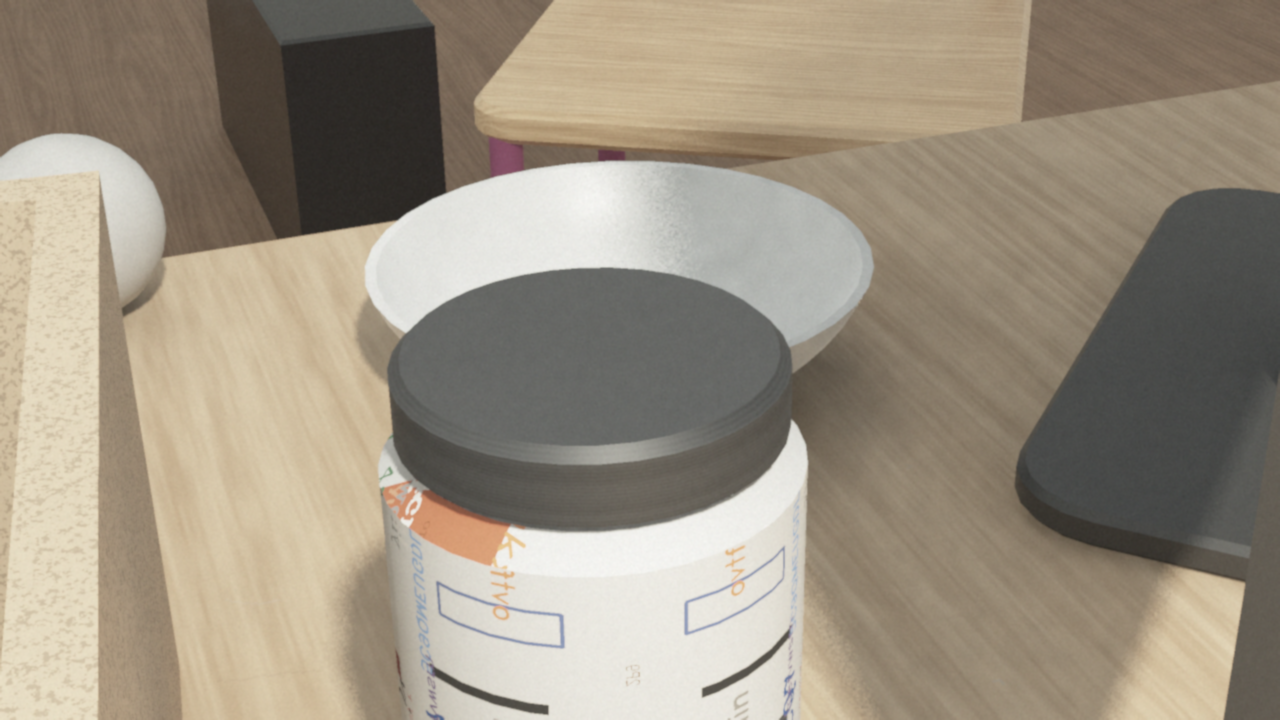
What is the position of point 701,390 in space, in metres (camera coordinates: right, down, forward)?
(0.010, 0.005, 0.294)

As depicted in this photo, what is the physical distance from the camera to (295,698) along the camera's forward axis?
1.367ft

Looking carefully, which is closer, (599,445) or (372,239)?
(599,445)

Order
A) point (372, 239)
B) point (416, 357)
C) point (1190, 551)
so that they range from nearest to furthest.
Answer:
point (416, 357) → point (1190, 551) → point (372, 239)

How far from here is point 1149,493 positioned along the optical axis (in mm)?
466

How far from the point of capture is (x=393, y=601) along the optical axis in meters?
0.32

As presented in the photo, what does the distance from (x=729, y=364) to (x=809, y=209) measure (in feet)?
0.89

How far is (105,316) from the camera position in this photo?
0.33 meters

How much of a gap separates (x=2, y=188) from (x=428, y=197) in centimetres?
187.9

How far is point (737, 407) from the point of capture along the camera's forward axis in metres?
0.29

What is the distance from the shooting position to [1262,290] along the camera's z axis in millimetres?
563

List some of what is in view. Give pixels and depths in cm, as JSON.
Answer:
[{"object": "jar", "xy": [595, 504], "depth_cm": 28.2}]

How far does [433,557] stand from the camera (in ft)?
0.97

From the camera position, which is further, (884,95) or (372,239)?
(884,95)

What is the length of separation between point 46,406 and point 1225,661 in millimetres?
265

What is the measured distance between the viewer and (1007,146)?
0.69 meters

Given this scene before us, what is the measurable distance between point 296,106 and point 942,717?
71.40 inches

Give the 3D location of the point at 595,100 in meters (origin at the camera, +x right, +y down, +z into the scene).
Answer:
(-0.036, -0.209, 1.532)
